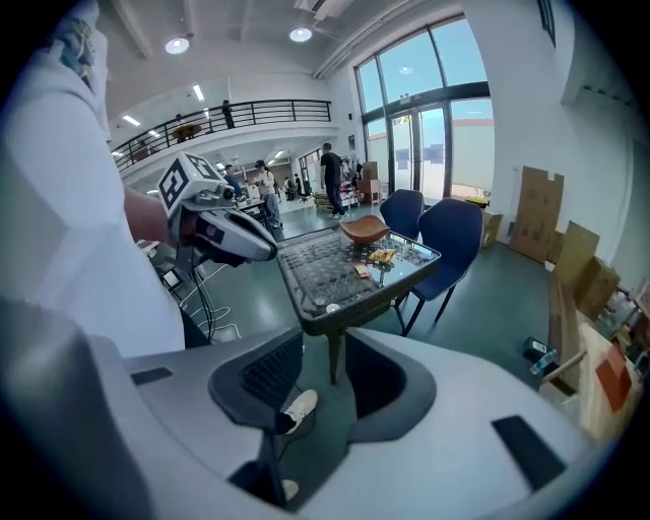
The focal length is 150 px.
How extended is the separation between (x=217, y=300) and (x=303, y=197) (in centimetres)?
409.1

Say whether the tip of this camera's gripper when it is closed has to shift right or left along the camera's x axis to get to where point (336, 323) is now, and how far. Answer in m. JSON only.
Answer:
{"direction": "right", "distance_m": 0.043}

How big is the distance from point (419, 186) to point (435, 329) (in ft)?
11.523

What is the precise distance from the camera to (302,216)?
3.918 metres

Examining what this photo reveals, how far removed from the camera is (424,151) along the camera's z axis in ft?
8.910

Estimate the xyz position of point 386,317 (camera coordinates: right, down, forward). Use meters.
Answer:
(0.472, 0.456, 1.066)

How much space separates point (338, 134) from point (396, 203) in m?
4.806

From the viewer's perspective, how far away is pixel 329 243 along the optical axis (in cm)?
80.0

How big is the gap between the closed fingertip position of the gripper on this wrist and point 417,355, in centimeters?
7.1

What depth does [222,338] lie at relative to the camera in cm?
103.2

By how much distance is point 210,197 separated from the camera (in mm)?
170

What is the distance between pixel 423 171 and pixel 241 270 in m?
4.222

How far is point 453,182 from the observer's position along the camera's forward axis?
2.434 metres

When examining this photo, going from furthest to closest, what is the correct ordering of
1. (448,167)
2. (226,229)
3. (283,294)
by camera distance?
(448,167) → (283,294) → (226,229)

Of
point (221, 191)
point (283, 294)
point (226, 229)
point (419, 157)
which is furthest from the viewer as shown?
point (419, 157)

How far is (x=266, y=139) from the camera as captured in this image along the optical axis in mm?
3652

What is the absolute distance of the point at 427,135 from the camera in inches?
97.37

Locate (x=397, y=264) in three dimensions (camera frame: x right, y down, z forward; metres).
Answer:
(0.292, 0.030, 0.572)

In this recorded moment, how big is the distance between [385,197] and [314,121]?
10.926 ft

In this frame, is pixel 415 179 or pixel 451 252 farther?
pixel 415 179

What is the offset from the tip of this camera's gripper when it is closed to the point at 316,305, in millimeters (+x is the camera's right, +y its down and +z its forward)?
(-15, 88, 329)

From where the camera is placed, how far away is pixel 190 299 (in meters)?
1.473

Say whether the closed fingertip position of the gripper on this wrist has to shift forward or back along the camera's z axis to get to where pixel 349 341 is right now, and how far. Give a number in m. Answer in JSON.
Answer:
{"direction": "back", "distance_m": 0.019}

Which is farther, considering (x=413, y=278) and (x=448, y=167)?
(x=448, y=167)

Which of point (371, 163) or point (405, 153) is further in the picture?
point (371, 163)

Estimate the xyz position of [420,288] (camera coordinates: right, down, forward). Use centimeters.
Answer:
(50.9, 16.8, 71.8)

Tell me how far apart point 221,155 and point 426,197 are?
580.2cm
